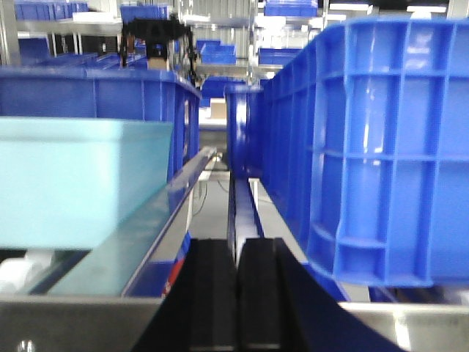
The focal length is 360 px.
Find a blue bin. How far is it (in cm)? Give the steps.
Location: (382, 154)
Edges: (365, 19), (365, 284)
Size in the image = 284 - 19 = 265 px
Physical size ~ 16.7 cm
Depth = focal length * physical size / size in the image = 360 * 16.7 / 265 = 22.7 cm
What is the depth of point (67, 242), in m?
0.287
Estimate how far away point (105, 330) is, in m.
0.192
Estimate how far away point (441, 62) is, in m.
0.217
